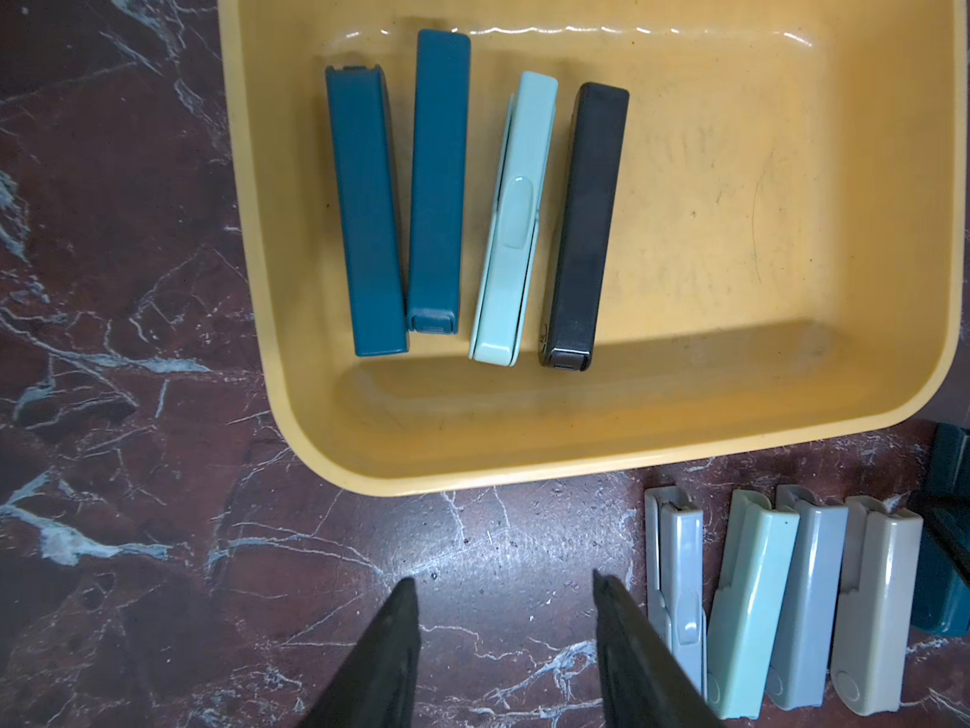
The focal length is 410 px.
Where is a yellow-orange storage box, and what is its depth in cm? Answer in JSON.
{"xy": [279, 377], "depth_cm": 17.2}
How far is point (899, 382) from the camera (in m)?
0.230
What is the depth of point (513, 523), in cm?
26.8
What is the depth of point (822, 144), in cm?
27.1
